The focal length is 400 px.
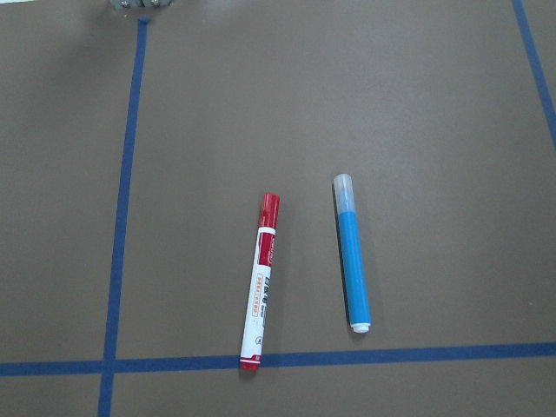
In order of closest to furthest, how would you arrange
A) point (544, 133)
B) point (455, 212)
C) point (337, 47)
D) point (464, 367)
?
1. point (464, 367)
2. point (455, 212)
3. point (544, 133)
4. point (337, 47)

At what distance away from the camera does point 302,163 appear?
0.362 metres

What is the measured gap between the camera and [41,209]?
0.360 metres

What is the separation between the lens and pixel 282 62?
0.408 metres

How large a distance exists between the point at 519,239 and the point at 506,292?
46 millimetres

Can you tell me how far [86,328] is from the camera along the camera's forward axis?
0.317 meters

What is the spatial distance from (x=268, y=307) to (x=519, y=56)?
34.2 centimetres

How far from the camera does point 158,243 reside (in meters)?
0.341

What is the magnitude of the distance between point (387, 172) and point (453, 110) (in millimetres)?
92

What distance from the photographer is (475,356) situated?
293 mm

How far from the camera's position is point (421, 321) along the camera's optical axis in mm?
304

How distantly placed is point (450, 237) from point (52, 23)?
47.3 centimetres

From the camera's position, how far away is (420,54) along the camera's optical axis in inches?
15.80

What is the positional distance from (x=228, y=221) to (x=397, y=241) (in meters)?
0.142

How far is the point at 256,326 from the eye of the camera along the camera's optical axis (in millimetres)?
299

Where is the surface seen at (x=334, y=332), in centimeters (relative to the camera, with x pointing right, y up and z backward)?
(4.3, -9.2, -30.5)

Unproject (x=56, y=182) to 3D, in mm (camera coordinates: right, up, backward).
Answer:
(-203, 25, -370)

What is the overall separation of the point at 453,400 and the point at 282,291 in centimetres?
14.3

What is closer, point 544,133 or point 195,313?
point 195,313

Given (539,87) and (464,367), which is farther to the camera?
(539,87)

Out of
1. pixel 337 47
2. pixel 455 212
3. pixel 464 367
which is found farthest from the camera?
pixel 337 47

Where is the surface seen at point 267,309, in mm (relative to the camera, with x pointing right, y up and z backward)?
(-8, -77, -314)

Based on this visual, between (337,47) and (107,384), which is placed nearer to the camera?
(107,384)
